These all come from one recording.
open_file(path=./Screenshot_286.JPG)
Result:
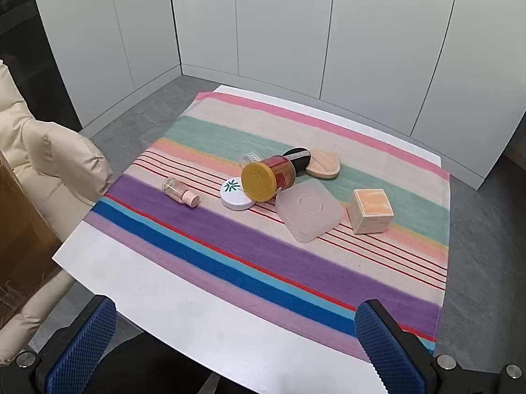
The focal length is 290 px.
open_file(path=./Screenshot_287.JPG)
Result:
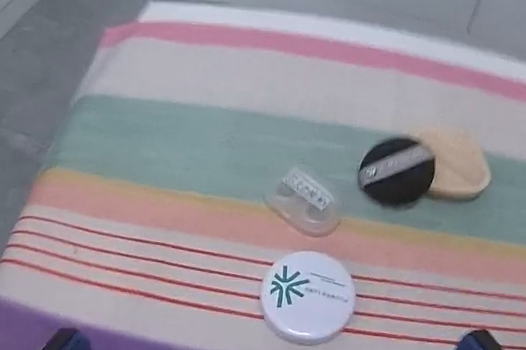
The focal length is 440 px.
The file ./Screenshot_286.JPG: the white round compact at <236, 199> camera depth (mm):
419
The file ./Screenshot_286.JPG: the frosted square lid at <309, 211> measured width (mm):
82
